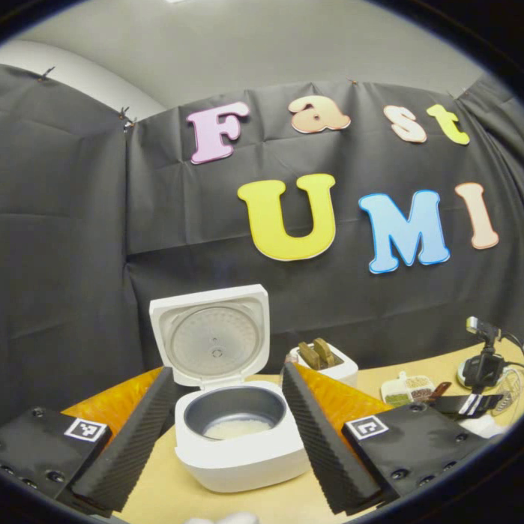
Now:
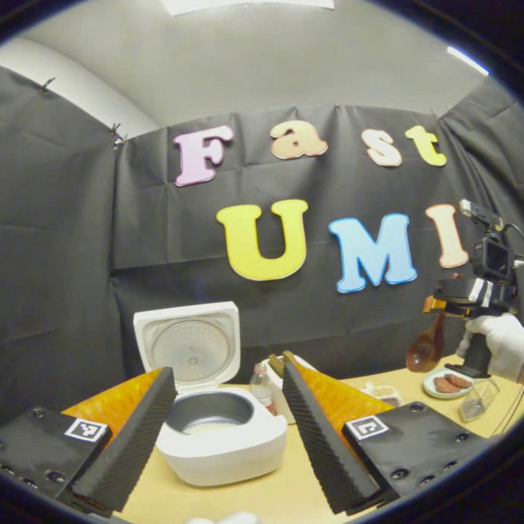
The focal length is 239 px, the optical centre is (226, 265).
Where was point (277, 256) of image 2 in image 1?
[305, 234]
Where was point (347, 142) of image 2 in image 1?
[369, 117]
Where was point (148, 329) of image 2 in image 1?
[166, 318]
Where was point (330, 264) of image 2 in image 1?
[361, 242]
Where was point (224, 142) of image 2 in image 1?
[240, 118]
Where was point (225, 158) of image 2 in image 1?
[242, 134]
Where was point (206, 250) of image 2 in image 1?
[228, 229]
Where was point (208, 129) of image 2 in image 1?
[221, 106]
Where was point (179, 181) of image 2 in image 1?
[195, 159]
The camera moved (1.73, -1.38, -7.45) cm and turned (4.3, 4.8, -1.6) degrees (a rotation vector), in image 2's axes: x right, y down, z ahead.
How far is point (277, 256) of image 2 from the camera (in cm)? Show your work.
In image 1: (305, 234)
Lens distortion: too large to triangulate
Depth ≈ 95.7 cm
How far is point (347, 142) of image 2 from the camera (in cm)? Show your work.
In image 1: (369, 117)
Lens distortion: too large to triangulate
Depth ≈ 89.9 cm
